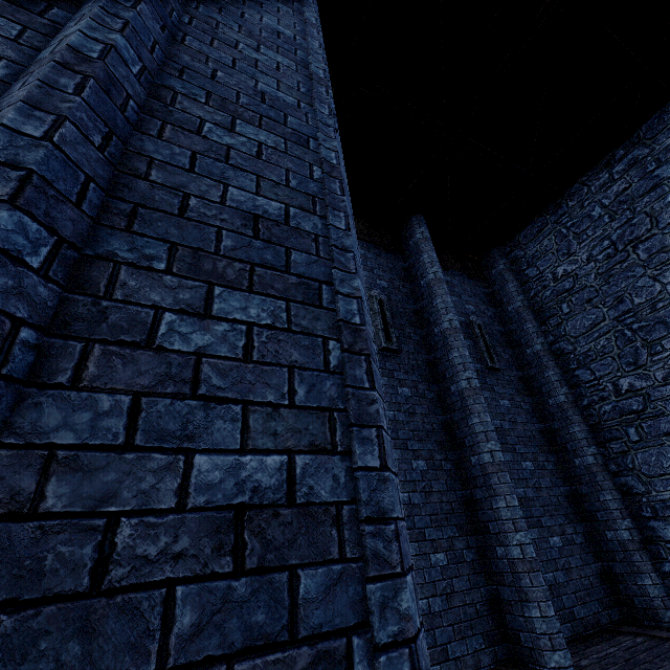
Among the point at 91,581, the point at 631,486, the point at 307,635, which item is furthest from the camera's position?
the point at 631,486

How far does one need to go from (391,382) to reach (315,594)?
615 centimetres

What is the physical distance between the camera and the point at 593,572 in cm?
699

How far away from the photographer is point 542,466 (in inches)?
313

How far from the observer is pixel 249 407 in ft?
4.38

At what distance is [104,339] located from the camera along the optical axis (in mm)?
1220

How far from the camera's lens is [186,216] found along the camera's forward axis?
169 centimetres

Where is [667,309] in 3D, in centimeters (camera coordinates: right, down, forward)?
(717, -55, 723)

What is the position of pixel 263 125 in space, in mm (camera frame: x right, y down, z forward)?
(-523, -1532, 2445)

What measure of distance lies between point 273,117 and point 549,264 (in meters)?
9.87

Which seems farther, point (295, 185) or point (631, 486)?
point (631, 486)

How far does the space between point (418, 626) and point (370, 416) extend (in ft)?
2.62

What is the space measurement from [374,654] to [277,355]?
1.11 m

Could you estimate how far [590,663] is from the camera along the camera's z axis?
5.04m

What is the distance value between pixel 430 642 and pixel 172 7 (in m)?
7.90

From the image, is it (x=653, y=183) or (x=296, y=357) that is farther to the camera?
(x=653, y=183)

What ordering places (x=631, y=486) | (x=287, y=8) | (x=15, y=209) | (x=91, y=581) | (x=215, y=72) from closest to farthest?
(x=91, y=581) < (x=15, y=209) < (x=215, y=72) < (x=287, y=8) < (x=631, y=486)

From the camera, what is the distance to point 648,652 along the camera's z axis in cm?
519

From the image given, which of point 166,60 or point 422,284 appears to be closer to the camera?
point 166,60

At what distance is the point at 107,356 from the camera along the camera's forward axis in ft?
3.92

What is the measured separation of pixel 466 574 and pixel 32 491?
6750mm

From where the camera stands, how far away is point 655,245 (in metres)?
7.59

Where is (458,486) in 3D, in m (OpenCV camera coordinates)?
(2.41, 2.96, 6.56)
